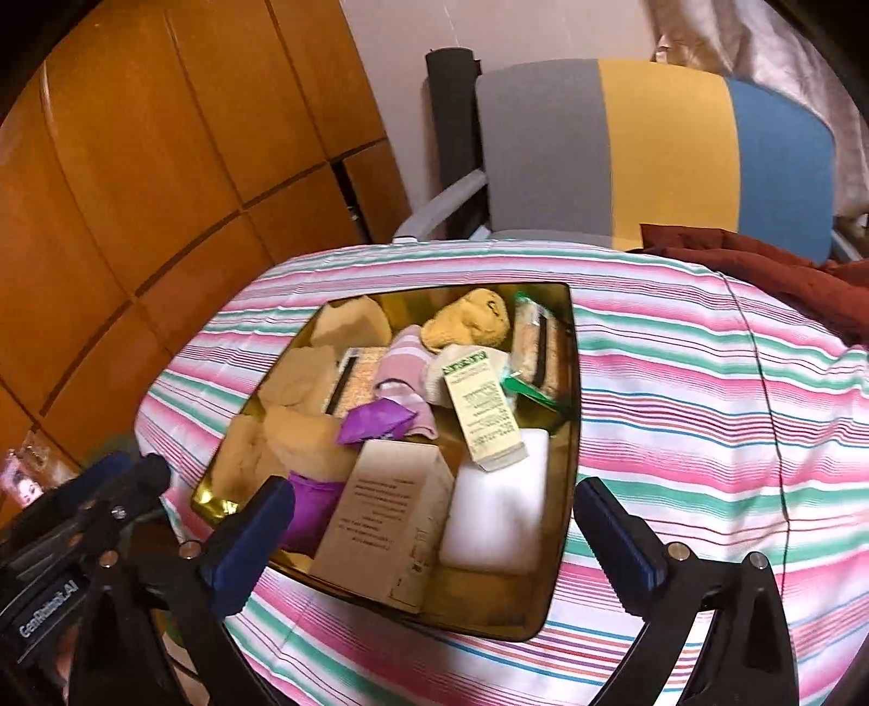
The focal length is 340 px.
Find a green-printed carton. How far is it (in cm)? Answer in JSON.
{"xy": [484, 418], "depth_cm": 18.9}
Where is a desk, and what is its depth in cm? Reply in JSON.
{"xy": [679, 380], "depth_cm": 22.6}
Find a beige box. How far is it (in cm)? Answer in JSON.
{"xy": [386, 511], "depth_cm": 16.9}
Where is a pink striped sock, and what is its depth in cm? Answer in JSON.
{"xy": [402, 361], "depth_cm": 27.0}
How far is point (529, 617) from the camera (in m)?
0.151
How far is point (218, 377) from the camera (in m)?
0.431
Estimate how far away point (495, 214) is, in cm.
92.0
